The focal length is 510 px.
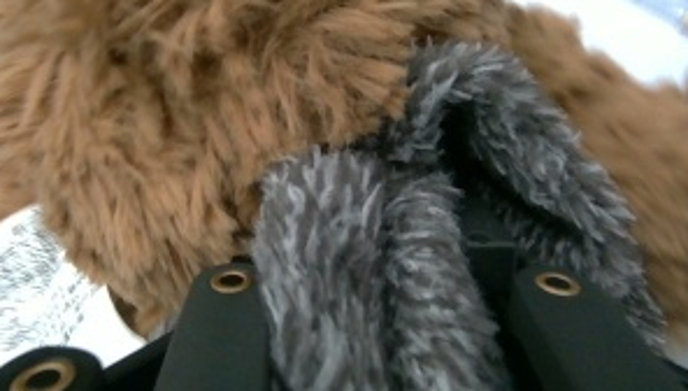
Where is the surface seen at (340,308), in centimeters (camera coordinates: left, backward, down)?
(0.1, -6.7, 1.4)

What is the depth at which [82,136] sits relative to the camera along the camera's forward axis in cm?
9.1

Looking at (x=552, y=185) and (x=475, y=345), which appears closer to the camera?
(x=475, y=345)

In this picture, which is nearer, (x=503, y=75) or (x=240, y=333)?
(x=240, y=333)

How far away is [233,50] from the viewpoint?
4.00 inches

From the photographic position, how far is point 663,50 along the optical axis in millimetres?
195

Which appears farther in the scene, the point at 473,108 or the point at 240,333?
the point at 473,108

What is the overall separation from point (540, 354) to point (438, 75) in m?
0.046

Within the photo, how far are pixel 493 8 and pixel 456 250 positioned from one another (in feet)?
0.161

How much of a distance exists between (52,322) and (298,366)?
16.4 centimetres

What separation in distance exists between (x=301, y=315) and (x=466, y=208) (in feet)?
0.122

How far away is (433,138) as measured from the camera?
0.285ft

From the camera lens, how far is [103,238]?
0.305ft

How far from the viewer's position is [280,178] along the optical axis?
0.080m

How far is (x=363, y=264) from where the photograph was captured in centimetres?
7.1

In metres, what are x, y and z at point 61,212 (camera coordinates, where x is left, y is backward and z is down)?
(0.055, -0.095, 0.003)

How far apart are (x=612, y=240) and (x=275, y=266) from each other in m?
0.060

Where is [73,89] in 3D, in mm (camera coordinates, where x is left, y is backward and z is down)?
(51, -90, -20)

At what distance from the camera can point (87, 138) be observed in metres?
0.091

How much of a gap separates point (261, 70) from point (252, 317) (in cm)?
5.2

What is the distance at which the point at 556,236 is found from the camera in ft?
0.312
